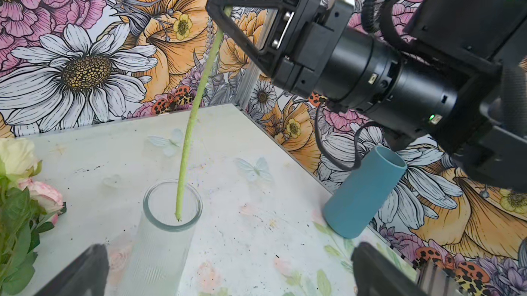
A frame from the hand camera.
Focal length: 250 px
If a gradient fades the image to black at its bottom edge, which of the pink bloom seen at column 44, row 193 or the vase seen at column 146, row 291 would be dimmed more? the vase
Seen from the camera, which direction should I sweep my arm to get from the pink bloom over to the vase: right or left? right
To centre the vase in the photo, should the camera be panned left or right? left
Suppose the image is mirrored top-to-bottom; is the vase then positioned higher in it than the pink bloom? yes
